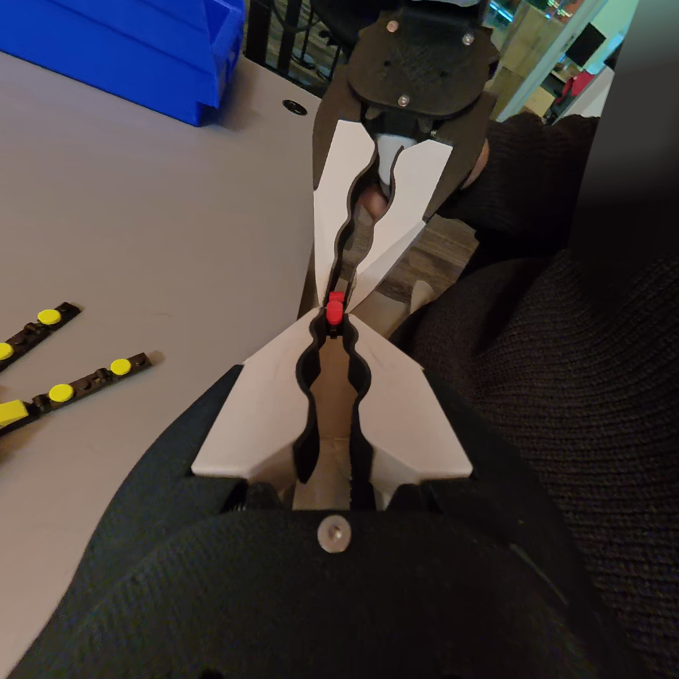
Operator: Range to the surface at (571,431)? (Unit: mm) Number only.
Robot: 145
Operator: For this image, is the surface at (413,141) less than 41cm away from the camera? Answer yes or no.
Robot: yes
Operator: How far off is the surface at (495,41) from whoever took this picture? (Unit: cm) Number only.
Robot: 312.8
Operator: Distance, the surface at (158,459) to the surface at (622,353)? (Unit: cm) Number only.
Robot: 20.5
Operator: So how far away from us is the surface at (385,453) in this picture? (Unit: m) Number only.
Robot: 0.068
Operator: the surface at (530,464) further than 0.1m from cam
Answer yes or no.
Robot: yes
